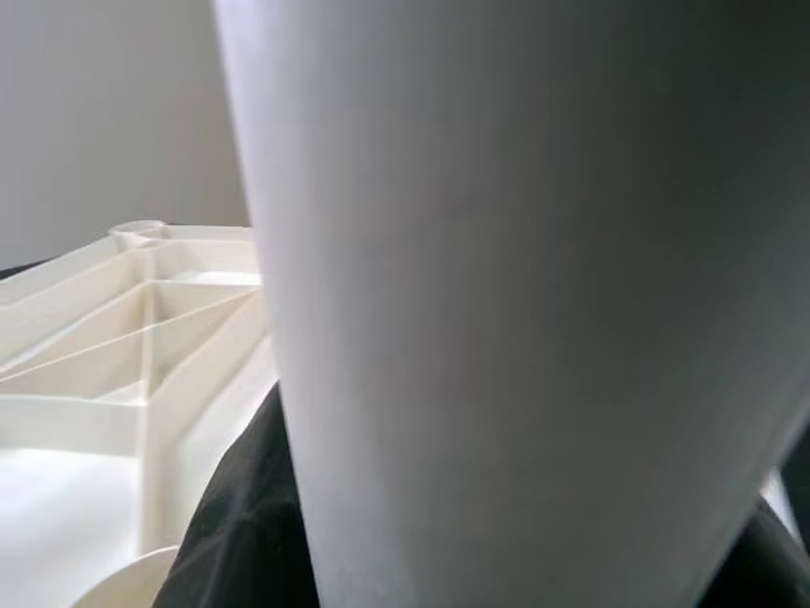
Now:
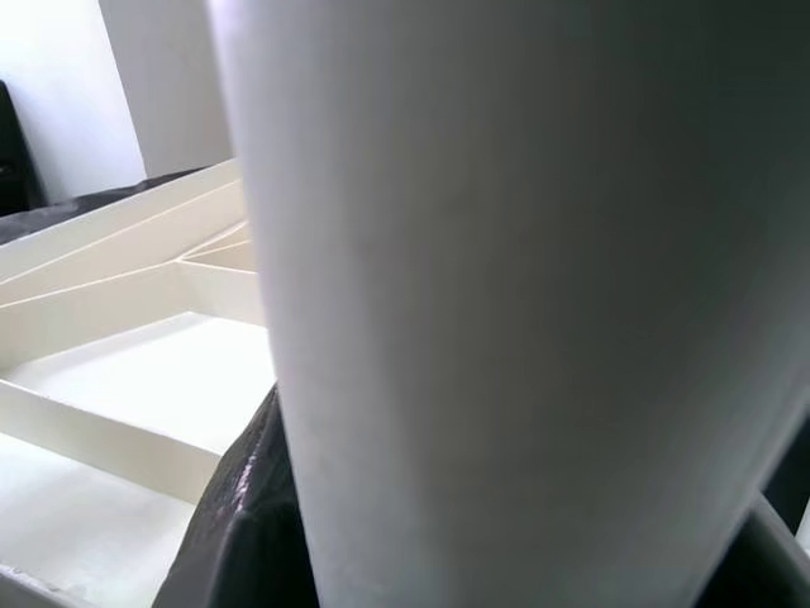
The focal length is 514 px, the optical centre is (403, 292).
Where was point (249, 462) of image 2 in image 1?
on the gripper
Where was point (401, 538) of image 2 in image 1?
out of view
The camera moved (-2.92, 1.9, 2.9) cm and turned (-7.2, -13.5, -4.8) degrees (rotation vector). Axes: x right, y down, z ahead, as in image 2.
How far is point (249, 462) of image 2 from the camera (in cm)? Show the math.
In image 1: it moves with the camera, so can't triangulate
Depth ≈ 6.3 cm
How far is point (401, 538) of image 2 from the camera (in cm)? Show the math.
In image 1: out of view, so can't triangulate
Depth ≈ 5.9 cm
